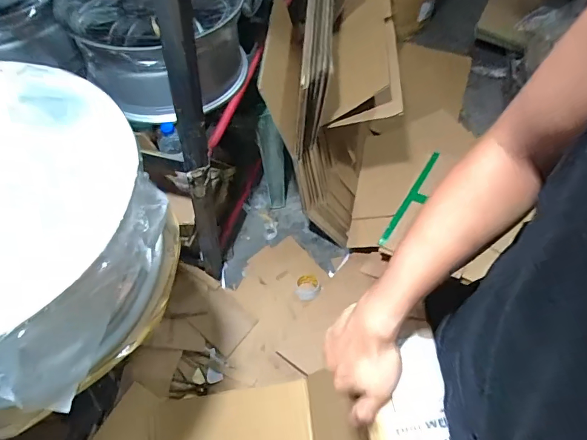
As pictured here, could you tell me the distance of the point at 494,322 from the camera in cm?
35.2

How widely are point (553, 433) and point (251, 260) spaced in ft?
4.417

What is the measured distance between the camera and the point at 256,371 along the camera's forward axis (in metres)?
1.445

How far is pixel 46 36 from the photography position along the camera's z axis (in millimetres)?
1122

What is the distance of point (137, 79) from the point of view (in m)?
1.020

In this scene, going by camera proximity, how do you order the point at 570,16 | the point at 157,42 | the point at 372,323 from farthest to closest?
the point at 570,16
the point at 157,42
the point at 372,323

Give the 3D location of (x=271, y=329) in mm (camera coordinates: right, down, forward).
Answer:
(-84, 395, 1461)

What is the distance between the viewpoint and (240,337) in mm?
1463

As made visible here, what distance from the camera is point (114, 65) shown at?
0.984m

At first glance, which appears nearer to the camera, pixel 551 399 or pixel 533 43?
pixel 551 399

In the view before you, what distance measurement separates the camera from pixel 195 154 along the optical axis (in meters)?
1.003

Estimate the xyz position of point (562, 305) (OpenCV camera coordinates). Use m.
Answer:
(0.157, 0.051, 0.254)

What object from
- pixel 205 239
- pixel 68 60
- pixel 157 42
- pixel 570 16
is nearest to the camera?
pixel 157 42

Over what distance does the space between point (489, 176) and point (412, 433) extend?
277 millimetres

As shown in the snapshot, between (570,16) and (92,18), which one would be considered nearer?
(92,18)

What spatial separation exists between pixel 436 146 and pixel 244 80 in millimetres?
1234

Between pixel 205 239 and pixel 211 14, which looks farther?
pixel 205 239

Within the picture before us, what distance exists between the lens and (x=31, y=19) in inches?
42.08

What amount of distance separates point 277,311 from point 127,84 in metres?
0.916

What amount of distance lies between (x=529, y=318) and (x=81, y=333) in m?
0.532

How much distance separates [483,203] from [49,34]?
3.995 ft

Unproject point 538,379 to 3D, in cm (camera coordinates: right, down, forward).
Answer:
(16.3, 10.7, 28.5)

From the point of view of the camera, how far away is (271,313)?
4.972 ft
